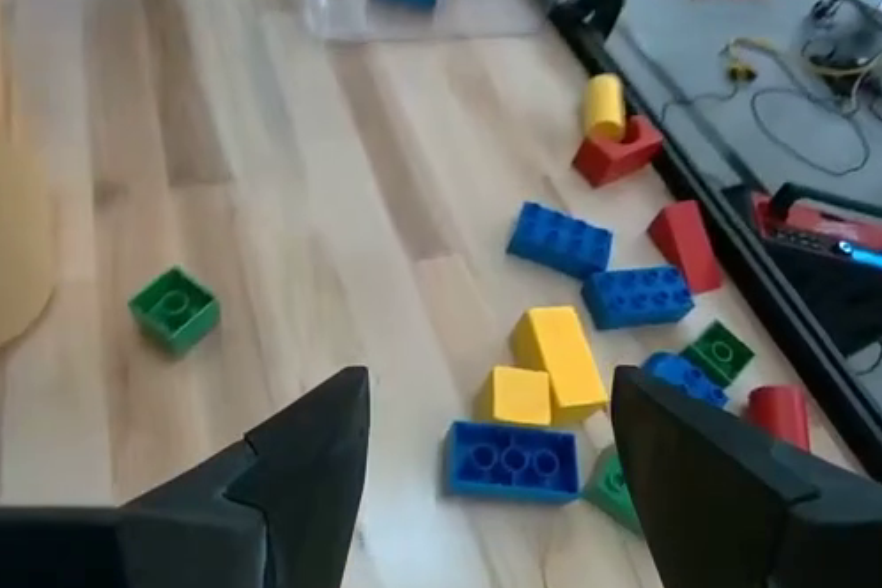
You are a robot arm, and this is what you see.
<question>Would a rightward swipe starting at the blue block located at (509,461), as seen by the camera, head toward the red block located at (679,236)?</question>
<answer>Yes.</answer>
<question>To swap the places of the red block located at (679,236) and the blue block located at (509,461), which way in the image must the blue block located at (509,461) move, left or right?</question>
<answer>Right.</answer>
<question>Would a robot be mistaken if it reported that the small green block located at (174,307) appears left of the yellow block located at (549,339) in the camera image?</question>
<answer>No.</answer>
